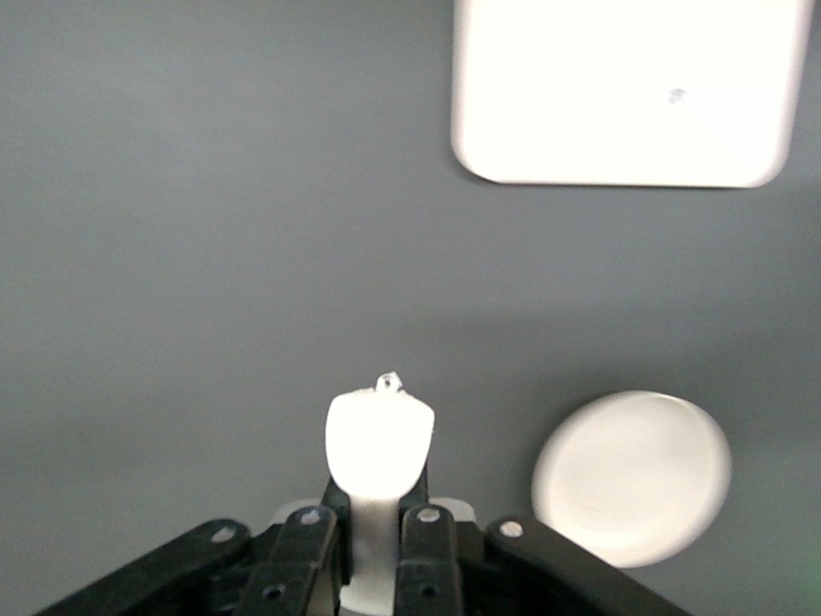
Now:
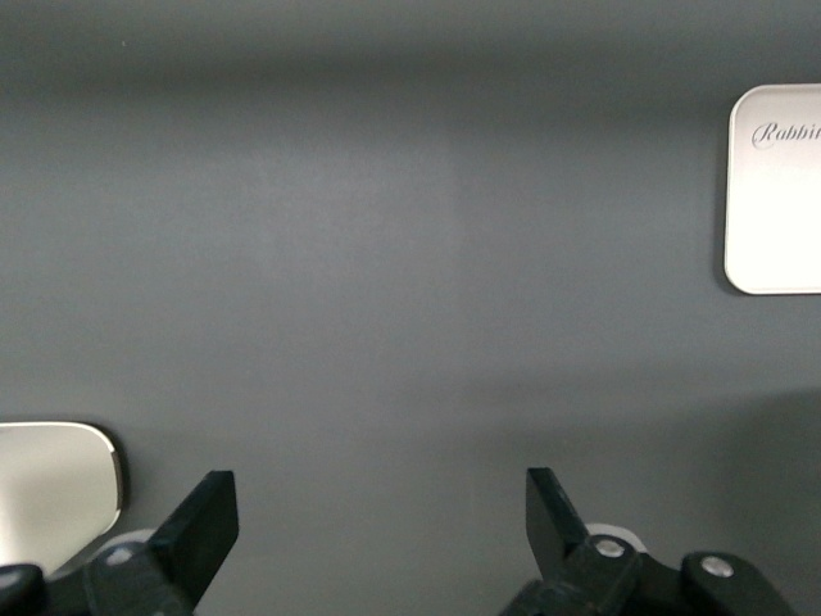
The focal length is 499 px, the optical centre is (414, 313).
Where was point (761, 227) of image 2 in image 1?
[509, 96]
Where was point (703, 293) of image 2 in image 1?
[438, 179]
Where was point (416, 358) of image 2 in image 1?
[63, 258]
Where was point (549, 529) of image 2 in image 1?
on the gripper
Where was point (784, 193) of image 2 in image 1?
[537, 51]
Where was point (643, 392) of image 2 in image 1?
[366, 302]
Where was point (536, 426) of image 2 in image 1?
[234, 346]
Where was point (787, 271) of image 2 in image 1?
[539, 154]
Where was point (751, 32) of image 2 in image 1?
out of view
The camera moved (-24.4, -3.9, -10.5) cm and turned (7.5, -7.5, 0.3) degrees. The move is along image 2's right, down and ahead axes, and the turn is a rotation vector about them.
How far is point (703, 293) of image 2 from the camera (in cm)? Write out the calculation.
Same point in image 1: (438, 179)
Lens distortion: small
Corrected for the turn = (438, 179) rotated by (-7.5, 7.5, -0.3) degrees = (502, 245)
Disparity in x = 502 − 703 = -201 px
Pixels from centre = 502 − 414 = 88 px
Depth = (focal length × move right − pixels from centre × move ahead) / disparity = (499 × (-24.4) − 88 × (-10.5)) / (-201) = (-12175.6 − (-924)) / (-201) = -11251.6 / (-201) = 56.0 cm
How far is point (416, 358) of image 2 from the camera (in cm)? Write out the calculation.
Same point in image 1: (63, 258)
Lens distortion: small
Corrected for the turn = (63, 258) rotated by (-7.5, 7.5, -0.3) degrees = (154, 327)
Disparity in x = 154 − 416 = -262 px
Pixels from centre = 154 − 414 = -260 px
Depth = (focal length × move right − pixels from centre × move ahead) / disparity = (499 × (-24.4) − (-260) × (-10.5)) / (-262) = (-12175.6 − 2730) / (-262) = -14905.6 / (-262) = 56.9 cm
